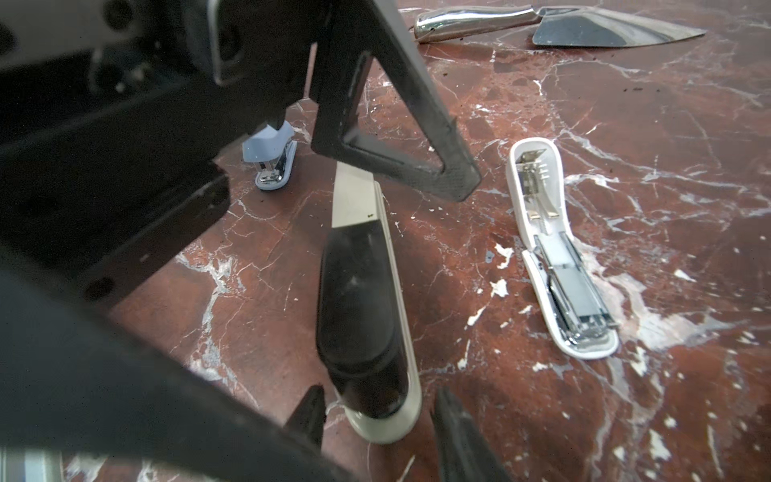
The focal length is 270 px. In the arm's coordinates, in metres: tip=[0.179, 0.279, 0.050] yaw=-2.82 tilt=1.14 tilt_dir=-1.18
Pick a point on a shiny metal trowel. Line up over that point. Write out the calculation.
Shiny metal trowel: at (571, 25)
Going straight down, the gripper lands at: (372, 398)
Error right in the picture ≈ 0.213 m
Error up in the picture ≈ 0.329 m
Picture right, in the arm's axes = (cos(yaw), sin(yaw)) = (cos(-2.82), sin(-2.82)) = (-0.949, -0.316)
Picture up, in the arm's axes = (-sin(yaw), cos(yaw)) = (0.316, -0.949)
Move = error right × picture right + error up × picture up = 0.213 × (-0.949, -0.316) + 0.329 × (0.316, -0.949) = (-0.098, -0.380) m
New position = tip + move = (0.179, 0.279) + (-0.098, -0.380) = (0.081, -0.101) m
Length of the move = √((-0.098)² + (-0.380)²) = 0.392 m
Lined up before moving (within 0.02 m)? 0.392 ≥ 0.02, so no
